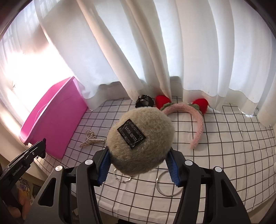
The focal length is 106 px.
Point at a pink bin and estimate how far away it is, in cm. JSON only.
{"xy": [53, 118], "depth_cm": 30.4}
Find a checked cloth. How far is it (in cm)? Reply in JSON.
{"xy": [224, 137], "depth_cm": 24.4}
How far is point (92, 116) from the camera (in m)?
0.46
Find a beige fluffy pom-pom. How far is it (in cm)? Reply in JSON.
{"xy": [139, 139], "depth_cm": 8.9}
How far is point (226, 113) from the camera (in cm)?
29.1
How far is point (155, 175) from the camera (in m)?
0.24
